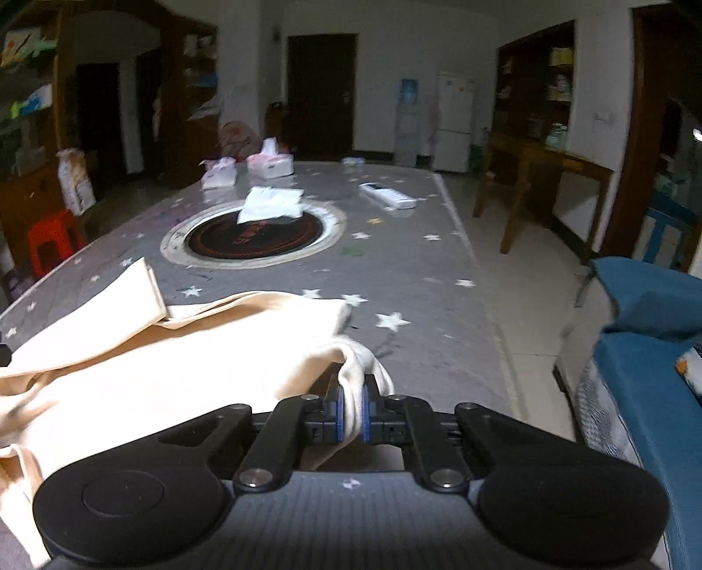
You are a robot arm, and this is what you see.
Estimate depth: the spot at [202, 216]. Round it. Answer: about 0.6 metres
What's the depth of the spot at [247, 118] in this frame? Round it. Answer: about 3.6 metres
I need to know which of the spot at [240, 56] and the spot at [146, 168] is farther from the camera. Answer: the spot at [146, 168]
